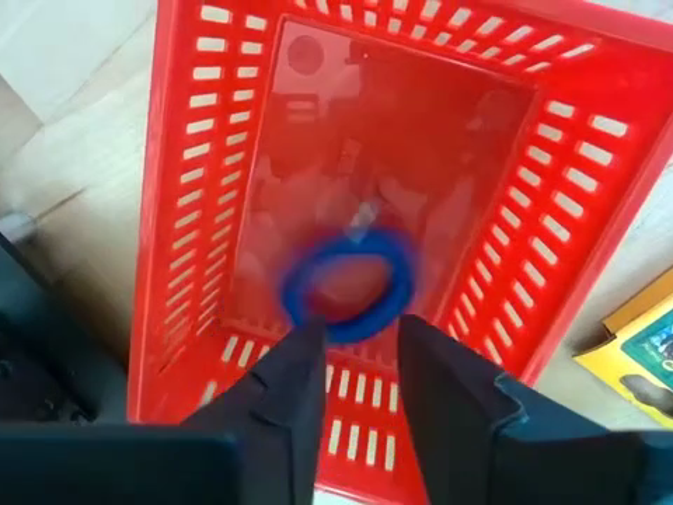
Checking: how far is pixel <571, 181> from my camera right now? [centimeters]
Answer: 12.1 centimeters.
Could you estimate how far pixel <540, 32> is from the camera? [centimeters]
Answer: 10.0 centimeters.
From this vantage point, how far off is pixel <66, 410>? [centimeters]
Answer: 18.9 centimeters.
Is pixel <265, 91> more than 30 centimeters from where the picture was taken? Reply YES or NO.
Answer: NO.
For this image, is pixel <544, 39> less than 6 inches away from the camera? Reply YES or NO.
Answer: YES.
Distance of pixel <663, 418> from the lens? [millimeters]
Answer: 189 millimeters.
